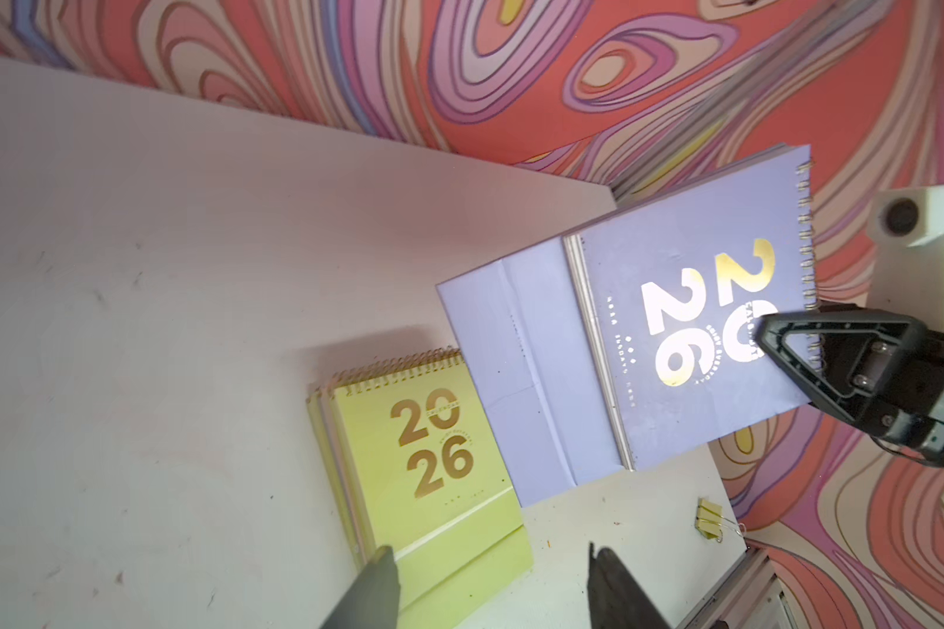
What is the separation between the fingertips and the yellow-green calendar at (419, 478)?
26.6 centimeters

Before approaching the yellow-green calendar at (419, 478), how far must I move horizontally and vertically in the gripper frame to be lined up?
6.1 centimeters to the left, 16.6 centimeters down

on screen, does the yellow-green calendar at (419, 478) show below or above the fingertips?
above

